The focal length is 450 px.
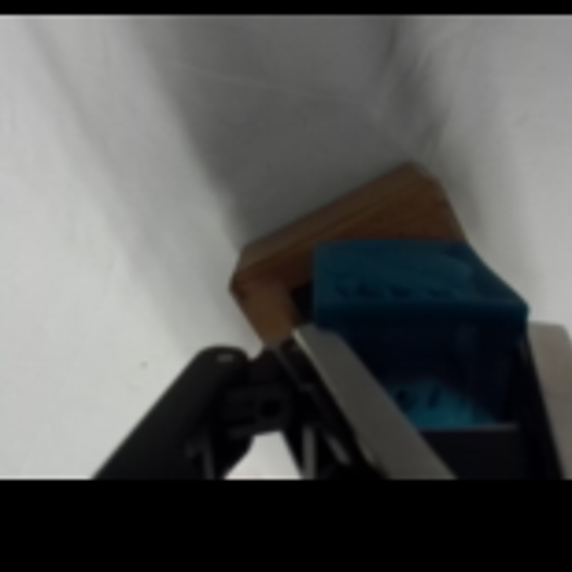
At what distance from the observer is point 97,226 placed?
0.667 ft

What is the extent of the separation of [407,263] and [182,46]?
0.401ft

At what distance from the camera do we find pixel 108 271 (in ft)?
0.695

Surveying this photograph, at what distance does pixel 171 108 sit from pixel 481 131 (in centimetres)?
12.7

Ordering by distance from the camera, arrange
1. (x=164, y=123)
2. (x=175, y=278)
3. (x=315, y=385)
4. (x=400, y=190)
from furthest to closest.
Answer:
(x=175, y=278), (x=164, y=123), (x=400, y=190), (x=315, y=385)

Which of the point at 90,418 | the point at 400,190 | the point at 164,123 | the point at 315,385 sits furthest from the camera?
the point at 90,418

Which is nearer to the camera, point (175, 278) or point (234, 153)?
point (234, 153)

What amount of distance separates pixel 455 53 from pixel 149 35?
119 millimetres

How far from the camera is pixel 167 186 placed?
0.193 m

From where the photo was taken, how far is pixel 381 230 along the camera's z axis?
157 millimetres

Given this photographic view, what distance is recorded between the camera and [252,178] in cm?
18.9

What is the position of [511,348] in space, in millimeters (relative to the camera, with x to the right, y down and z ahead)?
(58, 16, 115)

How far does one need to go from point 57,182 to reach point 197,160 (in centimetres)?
6.3

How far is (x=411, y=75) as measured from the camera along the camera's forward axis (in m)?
0.169

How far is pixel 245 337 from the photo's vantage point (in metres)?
0.221

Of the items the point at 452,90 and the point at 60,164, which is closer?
the point at 452,90

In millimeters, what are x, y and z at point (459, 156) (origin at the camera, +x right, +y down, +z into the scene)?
(72, -54, 180)

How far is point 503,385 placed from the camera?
11.8 centimetres

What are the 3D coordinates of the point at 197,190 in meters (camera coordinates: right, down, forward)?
(-0.038, -0.042, 0.193)

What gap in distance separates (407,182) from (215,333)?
118 millimetres

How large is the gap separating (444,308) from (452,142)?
0.096 meters

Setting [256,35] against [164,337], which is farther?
[164,337]

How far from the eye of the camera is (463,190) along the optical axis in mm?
185
